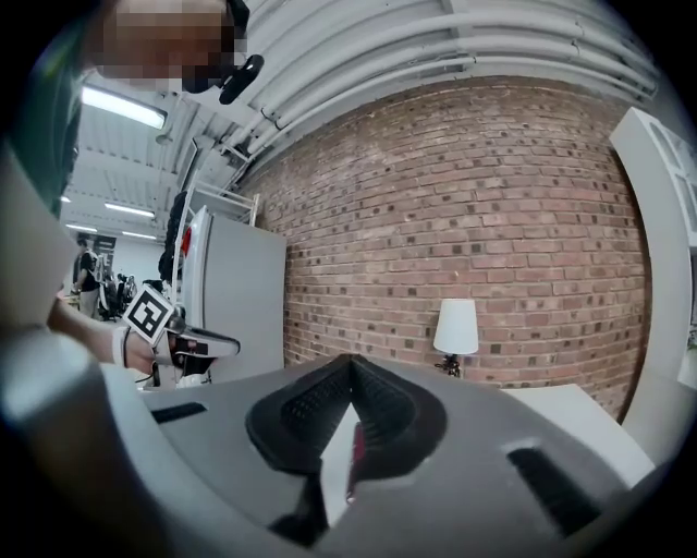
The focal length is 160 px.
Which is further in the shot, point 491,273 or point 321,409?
point 491,273

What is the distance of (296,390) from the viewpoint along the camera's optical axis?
0.064 meters

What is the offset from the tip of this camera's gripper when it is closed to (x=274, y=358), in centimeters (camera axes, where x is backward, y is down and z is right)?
(-84.7, 49.0, -49.0)

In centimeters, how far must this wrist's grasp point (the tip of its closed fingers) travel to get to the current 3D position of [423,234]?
72.2

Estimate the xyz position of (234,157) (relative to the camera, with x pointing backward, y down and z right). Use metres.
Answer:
(-1.481, -1.420, -1.401)

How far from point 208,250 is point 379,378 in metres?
0.917

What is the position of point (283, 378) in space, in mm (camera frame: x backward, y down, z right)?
(-73, 53, -34)

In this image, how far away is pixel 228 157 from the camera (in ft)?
4.670

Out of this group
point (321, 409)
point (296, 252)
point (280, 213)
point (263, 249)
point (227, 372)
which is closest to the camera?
point (321, 409)

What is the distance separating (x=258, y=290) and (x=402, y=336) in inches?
32.35

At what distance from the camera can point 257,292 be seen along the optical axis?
0.881m

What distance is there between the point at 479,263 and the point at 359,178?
0.781 m

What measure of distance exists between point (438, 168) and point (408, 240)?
401 millimetres

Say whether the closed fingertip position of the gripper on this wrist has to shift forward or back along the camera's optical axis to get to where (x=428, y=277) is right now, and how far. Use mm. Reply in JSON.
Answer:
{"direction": "forward", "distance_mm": 572}

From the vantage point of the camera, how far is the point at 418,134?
2.362 ft

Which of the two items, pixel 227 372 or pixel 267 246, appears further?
pixel 267 246

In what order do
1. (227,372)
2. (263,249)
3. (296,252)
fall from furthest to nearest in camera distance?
(296,252) > (263,249) > (227,372)

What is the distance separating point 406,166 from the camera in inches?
29.63

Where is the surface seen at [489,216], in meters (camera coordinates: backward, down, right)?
(-0.553, -0.250, 0.588)

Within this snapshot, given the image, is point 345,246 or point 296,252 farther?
point 296,252

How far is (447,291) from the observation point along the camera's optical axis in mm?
634

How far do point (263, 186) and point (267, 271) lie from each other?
1170 millimetres

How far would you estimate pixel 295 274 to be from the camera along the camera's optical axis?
3.637 feet

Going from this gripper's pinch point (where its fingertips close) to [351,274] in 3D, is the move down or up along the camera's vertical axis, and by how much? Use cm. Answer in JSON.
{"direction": "up", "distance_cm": 5.9}

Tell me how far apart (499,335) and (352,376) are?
74.2cm

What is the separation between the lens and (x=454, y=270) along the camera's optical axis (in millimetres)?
623

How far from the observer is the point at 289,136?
4.554 ft
